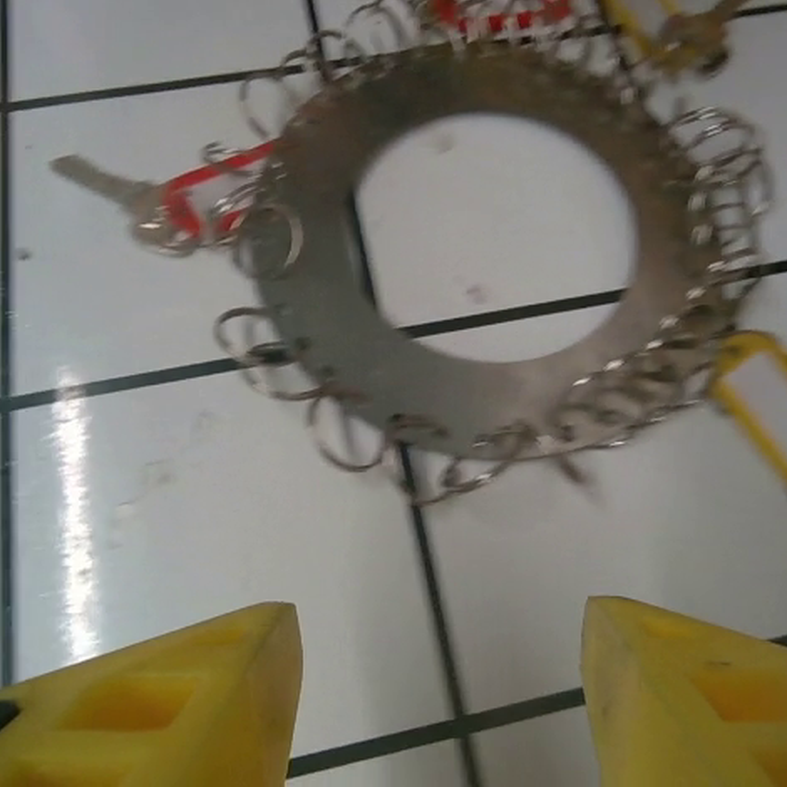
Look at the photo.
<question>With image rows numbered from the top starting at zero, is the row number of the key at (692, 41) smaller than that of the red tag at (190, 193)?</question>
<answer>Yes</answer>
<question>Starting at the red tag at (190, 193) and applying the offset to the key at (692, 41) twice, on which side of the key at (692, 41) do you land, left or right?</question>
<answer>Right</answer>
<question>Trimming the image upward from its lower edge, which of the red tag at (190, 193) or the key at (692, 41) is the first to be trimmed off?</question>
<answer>The red tag</answer>
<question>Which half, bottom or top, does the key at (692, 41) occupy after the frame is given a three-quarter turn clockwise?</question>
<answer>Top</answer>
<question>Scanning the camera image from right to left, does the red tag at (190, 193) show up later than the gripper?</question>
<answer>Yes</answer>
